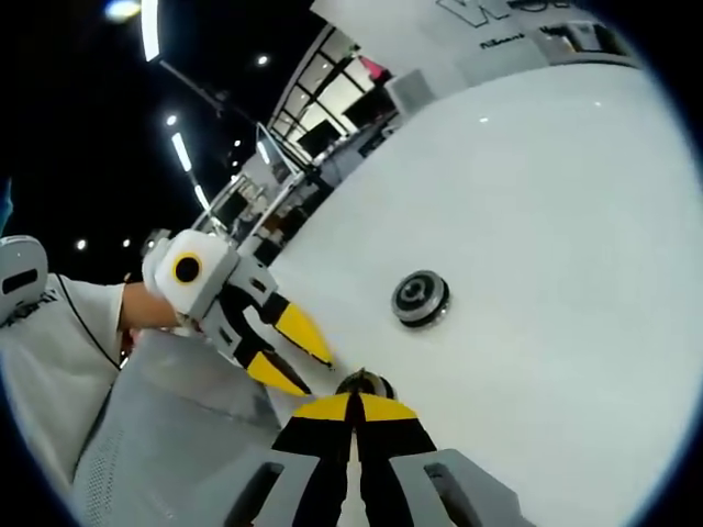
### How far is the spot at x=312, y=101 from where the picture was taken (inches)? Return JSON.
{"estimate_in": 123.6}

### The spot at x=414, y=269 nearer to the lens than the spot at x=224, y=321? Return JSON.
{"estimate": false}

### Is the spot at x=515, y=388 farther from the camera than the spot at x=430, y=322, or is it the other way around? Return JSON.
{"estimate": "spot at x=430, y=322"}

### Depth of the spot at x=527, y=201 from the viewer (inches)? Return JSON.
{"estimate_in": 6.1}

### Any idea how far the spot at x=414, y=269 is from the spot at x=527, y=201 (inches)? Return JSON.
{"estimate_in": 5.0}

